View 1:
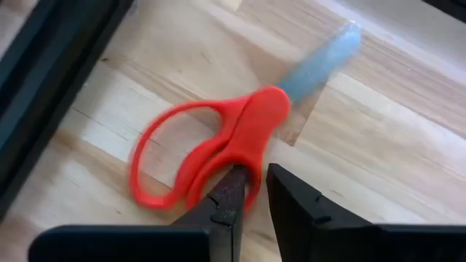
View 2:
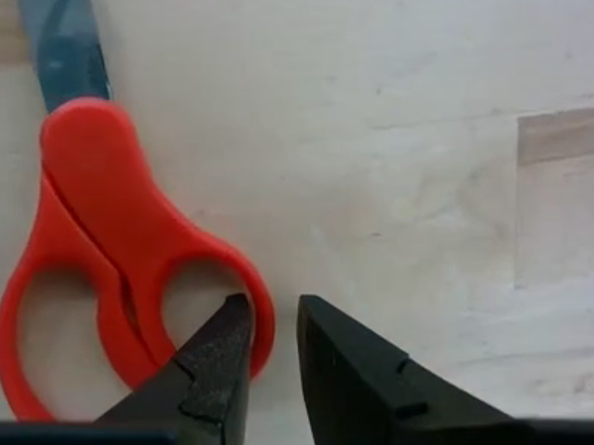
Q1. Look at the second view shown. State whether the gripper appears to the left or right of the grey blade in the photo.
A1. right

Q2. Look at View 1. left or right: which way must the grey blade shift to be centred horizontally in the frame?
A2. left

